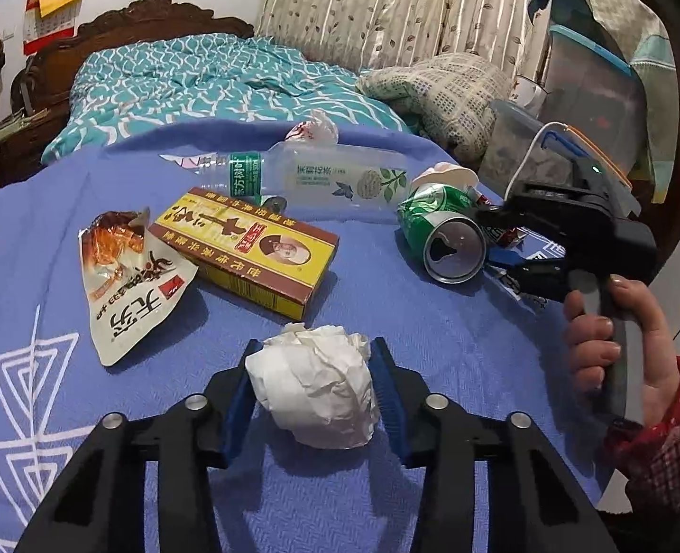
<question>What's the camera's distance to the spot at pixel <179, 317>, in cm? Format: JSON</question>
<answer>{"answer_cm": 15}</answer>
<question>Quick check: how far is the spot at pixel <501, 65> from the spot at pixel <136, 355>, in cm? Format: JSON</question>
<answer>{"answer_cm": 154}</answer>
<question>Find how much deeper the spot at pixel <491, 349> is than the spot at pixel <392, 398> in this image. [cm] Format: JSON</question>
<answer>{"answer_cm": 11}</answer>
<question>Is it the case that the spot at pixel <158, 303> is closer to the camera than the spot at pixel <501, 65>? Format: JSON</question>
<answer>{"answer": true}</answer>
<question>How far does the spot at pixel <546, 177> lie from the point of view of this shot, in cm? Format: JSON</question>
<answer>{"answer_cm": 54}</answer>
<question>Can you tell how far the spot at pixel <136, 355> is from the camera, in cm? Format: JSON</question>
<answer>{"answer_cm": 13}</answer>
